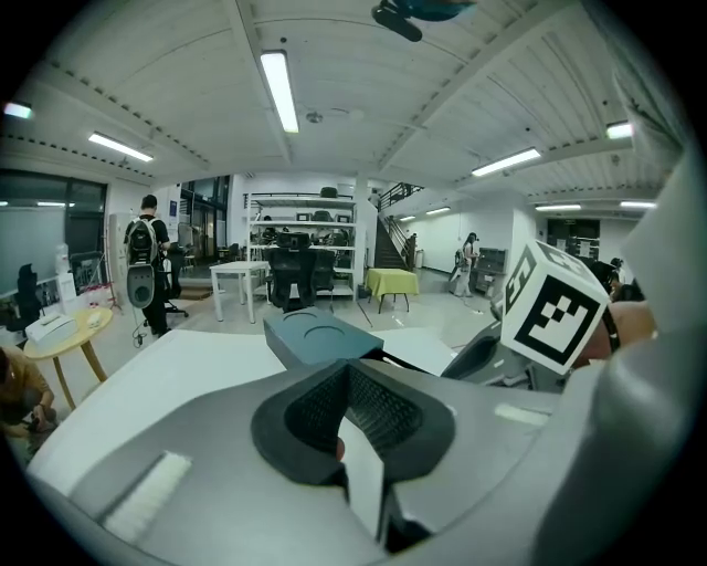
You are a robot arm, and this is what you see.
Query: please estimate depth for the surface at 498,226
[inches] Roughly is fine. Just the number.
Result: 140
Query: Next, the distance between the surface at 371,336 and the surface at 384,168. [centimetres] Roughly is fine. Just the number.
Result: 372
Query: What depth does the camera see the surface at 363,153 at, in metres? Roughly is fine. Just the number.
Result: 2.82
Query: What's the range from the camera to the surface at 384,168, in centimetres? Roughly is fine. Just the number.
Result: 305
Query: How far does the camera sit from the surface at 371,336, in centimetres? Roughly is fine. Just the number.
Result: 33
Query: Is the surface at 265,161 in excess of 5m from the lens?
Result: No.
